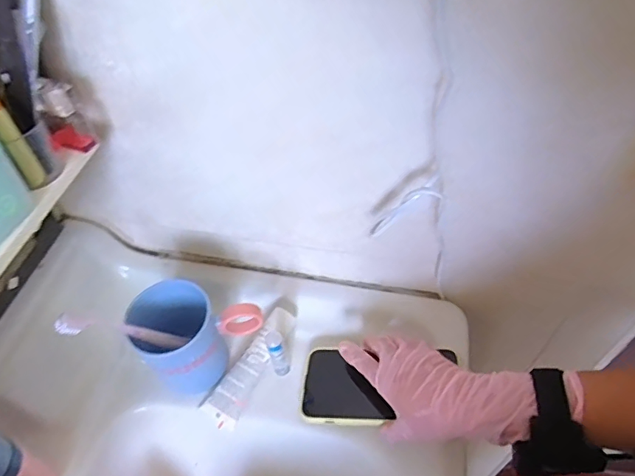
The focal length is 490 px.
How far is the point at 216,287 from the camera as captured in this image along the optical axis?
58.5 centimetres

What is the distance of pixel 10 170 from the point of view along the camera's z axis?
0.356 m

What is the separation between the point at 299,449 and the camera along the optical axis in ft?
1.655

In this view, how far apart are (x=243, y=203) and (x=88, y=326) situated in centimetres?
21.6

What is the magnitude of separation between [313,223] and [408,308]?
0.151 meters

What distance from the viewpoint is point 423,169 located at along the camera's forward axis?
0.421 meters

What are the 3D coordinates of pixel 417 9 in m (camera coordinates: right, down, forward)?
(0.067, -0.153, 0.321)

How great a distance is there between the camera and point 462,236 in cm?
47.3

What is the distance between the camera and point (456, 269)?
51.1 centimetres

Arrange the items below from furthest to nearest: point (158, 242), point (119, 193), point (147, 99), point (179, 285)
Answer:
point (158, 242) > point (119, 193) > point (179, 285) > point (147, 99)

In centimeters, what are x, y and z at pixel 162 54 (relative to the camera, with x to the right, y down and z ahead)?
(-12.1, -14.4, 38.8)

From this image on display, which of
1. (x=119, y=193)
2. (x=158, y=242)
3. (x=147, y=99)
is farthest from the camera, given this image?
(x=158, y=242)

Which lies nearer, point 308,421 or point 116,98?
point 116,98

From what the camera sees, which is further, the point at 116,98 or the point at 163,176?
the point at 163,176

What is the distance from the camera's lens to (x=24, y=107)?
1.198 feet

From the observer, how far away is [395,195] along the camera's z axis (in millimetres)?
453

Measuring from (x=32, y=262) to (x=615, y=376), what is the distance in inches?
21.50

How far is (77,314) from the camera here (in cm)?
53.7

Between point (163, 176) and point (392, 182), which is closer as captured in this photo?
point (392, 182)

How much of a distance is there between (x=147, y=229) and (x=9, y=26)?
27.4 cm

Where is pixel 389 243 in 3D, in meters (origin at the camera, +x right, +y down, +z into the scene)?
(0.076, 0.006, 0.508)

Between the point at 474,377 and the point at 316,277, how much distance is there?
0.753 ft

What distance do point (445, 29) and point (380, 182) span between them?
15.3 cm
